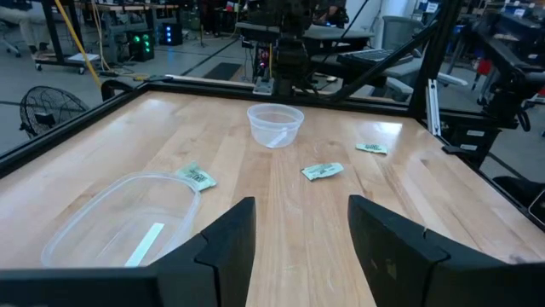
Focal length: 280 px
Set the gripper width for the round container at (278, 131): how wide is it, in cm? Roughly 8.9 centimeters.
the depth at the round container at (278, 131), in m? Estimated at 0.501 meters.
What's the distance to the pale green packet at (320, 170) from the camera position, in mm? About 451 millimeters from the camera.
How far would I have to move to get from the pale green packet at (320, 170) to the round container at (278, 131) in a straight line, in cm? approx 10.8 centimeters
